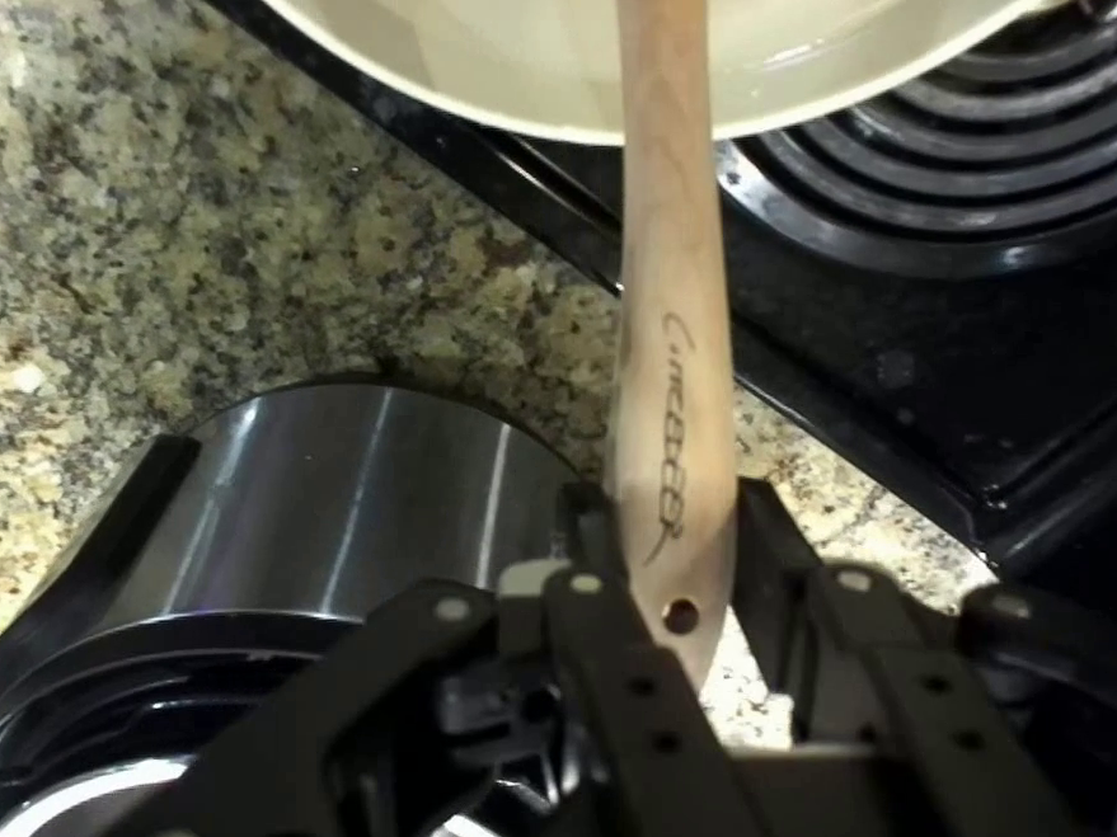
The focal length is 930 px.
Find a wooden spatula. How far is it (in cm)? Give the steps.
Position in the image: (671, 461)
Edge pixels: (620, 343), (728, 343)
Apparent size = 728 - 620 = 108 px
Real size ~ 1.9 cm
Distance = focal length * real size / apparent size = 930 * 1.9 / 108 = 16.4 cm
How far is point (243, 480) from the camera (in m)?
0.330
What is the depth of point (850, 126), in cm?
29.2
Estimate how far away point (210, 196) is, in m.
0.382
